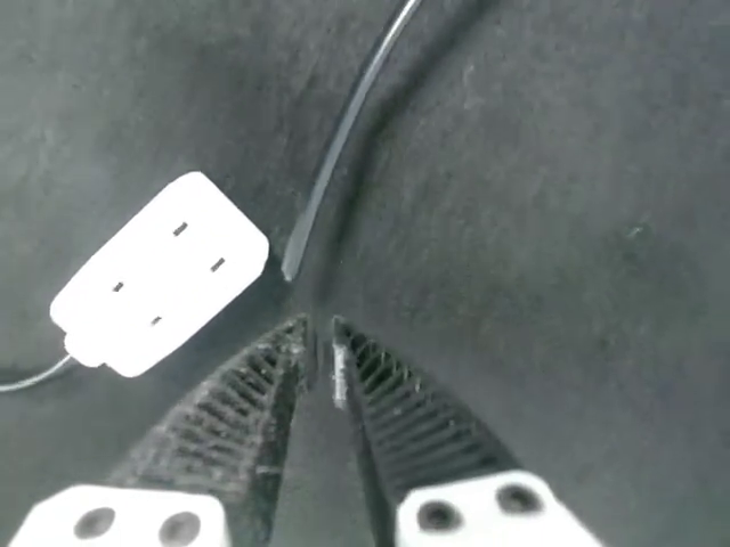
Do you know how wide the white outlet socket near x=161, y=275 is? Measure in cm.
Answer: Around 3.0 centimeters
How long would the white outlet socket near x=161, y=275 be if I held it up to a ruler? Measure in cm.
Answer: Around 5.5 centimeters
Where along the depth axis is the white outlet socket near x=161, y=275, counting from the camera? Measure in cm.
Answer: Around 12.5 centimeters
